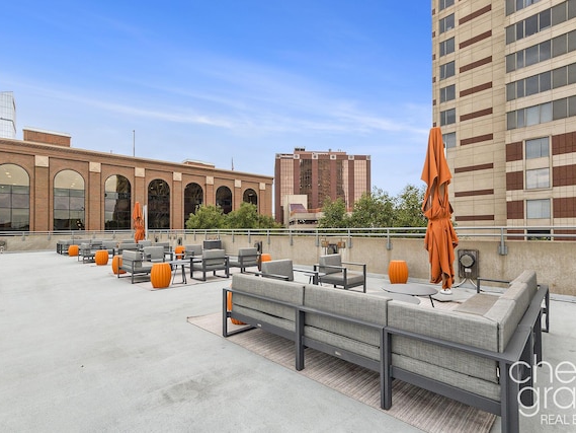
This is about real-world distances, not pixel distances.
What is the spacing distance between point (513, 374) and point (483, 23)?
38.5 meters

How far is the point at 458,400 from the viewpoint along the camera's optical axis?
2.42 metres

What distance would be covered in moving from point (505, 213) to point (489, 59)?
15352 millimetres

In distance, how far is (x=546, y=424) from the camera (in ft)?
8.33

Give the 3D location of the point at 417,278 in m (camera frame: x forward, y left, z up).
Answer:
(9.26, -4.07, -1.94)

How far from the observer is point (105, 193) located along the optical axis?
4017 centimetres

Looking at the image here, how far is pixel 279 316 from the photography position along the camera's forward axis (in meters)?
4.03

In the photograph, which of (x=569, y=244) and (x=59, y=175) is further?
(x=59, y=175)

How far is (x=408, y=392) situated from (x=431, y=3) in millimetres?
44448

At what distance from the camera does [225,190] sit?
177 ft

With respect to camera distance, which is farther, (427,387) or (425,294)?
(425,294)

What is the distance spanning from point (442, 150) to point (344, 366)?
4656mm

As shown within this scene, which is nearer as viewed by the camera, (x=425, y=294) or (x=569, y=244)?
(x=425, y=294)

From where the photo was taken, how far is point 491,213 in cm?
2865

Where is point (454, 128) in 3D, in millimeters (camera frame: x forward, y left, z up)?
(31669, -17891, 9465)

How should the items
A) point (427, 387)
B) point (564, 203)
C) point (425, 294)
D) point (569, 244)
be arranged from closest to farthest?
point (427, 387) → point (425, 294) → point (569, 244) → point (564, 203)

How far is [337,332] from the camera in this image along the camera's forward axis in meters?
3.30

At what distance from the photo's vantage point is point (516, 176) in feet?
87.0

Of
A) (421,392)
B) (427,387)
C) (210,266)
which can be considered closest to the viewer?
(427,387)

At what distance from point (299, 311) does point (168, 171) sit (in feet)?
155

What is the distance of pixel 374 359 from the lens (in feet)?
9.74

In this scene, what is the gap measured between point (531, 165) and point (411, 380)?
31423mm

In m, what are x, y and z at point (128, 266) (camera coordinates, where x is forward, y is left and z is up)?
(10.13, 5.32, -1.66)
